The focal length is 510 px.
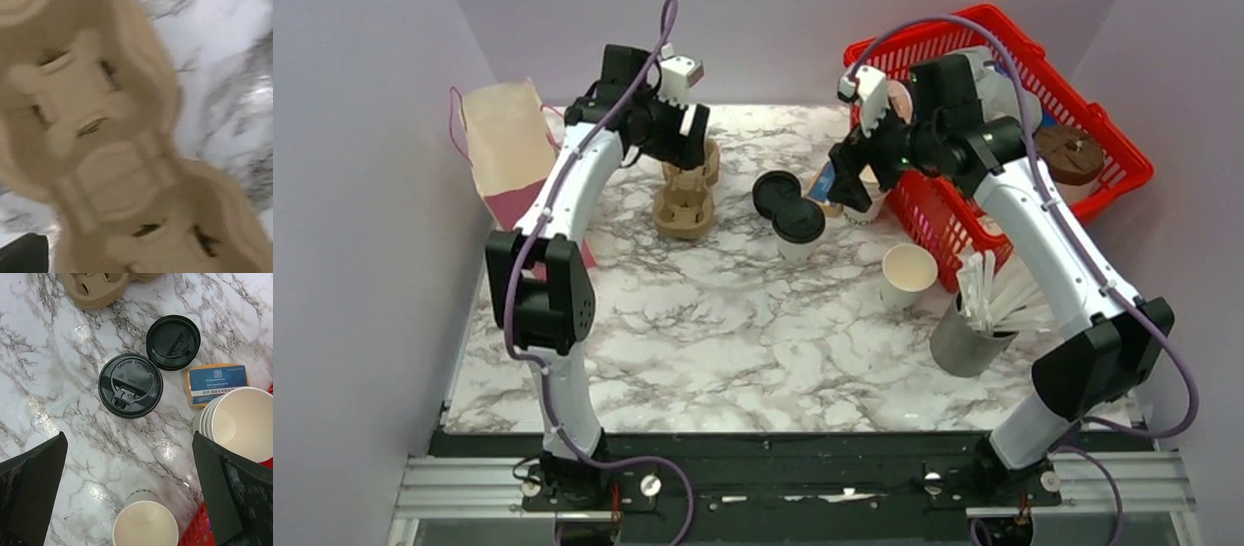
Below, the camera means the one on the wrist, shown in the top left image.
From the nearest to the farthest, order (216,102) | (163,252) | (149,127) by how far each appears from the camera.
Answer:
(149,127), (163,252), (216,102)

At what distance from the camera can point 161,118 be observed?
0.851ft

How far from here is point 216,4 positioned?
0.327 m

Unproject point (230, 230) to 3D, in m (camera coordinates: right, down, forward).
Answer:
(0.049, 0.048, 0.258)

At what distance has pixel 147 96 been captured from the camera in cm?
27.4

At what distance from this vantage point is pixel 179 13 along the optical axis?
1.077 ft

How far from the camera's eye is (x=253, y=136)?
32.3 cm

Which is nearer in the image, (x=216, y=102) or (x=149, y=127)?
(x=149, y=127)

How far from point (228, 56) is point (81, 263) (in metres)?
0.157

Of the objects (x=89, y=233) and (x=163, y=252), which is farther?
(x=163, y=252)

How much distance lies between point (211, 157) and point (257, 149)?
0.031 metres

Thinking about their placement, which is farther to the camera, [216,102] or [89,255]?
[216,102]

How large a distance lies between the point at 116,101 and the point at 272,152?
104mm

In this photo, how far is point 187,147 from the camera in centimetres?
32.5

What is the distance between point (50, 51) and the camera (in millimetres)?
298

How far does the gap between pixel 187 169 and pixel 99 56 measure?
0.089 meters

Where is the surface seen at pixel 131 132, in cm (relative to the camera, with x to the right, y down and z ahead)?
(-0.2, -0.2, 27.0)

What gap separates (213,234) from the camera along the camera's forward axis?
27.9cm

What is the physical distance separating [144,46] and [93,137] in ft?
0.188

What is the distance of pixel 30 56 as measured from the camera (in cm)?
29.2

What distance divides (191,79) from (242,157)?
0.059 m

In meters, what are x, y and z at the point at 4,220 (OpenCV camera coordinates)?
(-0.081, 0.053, 0.328)

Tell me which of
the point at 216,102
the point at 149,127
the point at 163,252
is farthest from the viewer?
the point at 216,102
